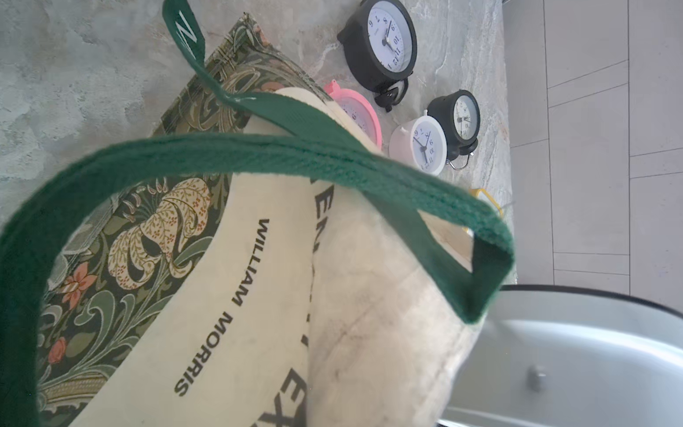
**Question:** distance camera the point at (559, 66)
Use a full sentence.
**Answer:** The range from the camera to the point at (559, 66) is 64.6 cm.

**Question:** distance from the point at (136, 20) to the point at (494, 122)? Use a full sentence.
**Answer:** From the point at (136, 20) to the point at (494, 122) it is 64.7 cm.

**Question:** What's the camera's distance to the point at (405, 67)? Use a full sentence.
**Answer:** From the lens, the point at (405, 67) is about 46.3 cm away.

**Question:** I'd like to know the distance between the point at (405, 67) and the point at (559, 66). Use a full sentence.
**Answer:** Taking depth into account, the point at (405, 67) and the point at (559, 66) are 38.8 cm apart.

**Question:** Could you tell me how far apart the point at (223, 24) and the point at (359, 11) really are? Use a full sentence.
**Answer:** In the real scene, the point at (223, 24) and the point at (359, 11) are separated by 18.3 cm, point to point.

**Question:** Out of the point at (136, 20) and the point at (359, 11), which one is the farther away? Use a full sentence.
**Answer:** Between the point at (136, 20) and the point at (359, 11), the one lying at greater depth is the point at (359, 11).

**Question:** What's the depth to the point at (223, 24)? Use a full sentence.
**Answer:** Seen from the camera, the point at (223, 24) lies at a depth of 33.0 cm.

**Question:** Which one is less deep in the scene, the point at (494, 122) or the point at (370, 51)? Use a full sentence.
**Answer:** Of the point at (370, 51) and the point at (494, 122), the one nearer the lens is the point at (370, 51).

